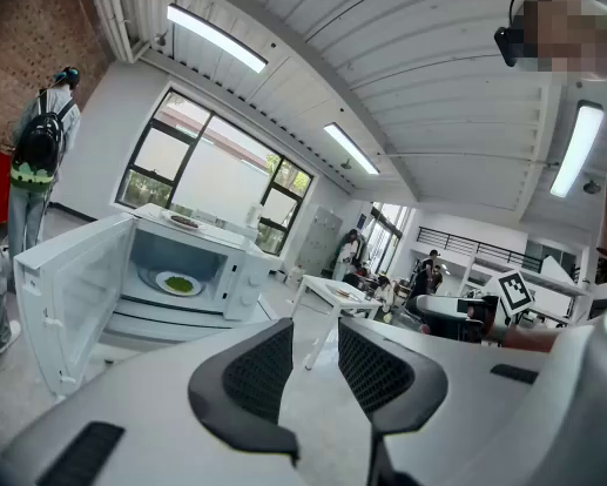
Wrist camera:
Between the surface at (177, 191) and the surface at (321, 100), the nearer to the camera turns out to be the surface at (321, 100).
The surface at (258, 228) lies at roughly 4.03 meters from the camera.
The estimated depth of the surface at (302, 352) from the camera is 1.83 meters.
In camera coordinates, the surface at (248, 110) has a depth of 2.72 meters.
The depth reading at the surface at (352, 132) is 2.41 meters.
